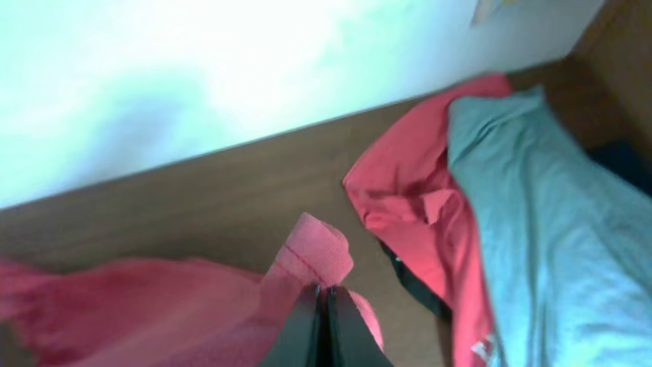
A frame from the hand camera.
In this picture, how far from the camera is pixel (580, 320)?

378 mm.

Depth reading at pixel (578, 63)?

578 mm.

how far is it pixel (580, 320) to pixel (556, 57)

453 mm.

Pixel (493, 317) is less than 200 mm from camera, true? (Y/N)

N.

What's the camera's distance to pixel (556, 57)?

586 mm.

